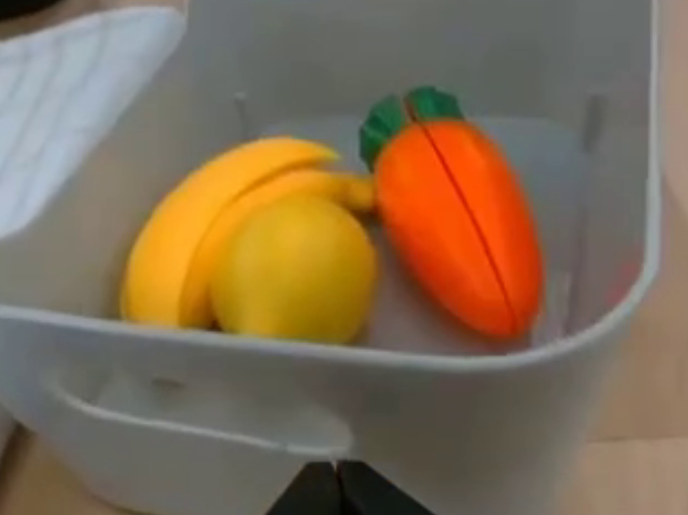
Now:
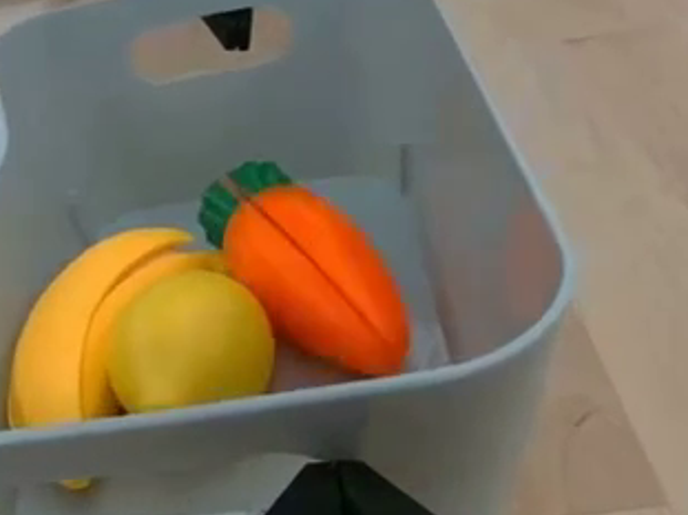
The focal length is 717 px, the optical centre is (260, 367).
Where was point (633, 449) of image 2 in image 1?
out of view
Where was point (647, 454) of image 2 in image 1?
out of view
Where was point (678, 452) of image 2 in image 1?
out of view
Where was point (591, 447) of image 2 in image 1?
out of view
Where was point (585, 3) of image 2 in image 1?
out of view
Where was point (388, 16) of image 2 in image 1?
out of view
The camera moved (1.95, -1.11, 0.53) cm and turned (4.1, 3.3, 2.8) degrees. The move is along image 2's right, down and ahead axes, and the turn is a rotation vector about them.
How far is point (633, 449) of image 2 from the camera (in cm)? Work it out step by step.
In image 1: out of view, so can't triangulate
Depth ≈ 17.2 cm
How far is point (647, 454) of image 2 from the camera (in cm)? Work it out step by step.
In image 1: out of view, so can't triangulate
Depth ≈ 17.0 cm
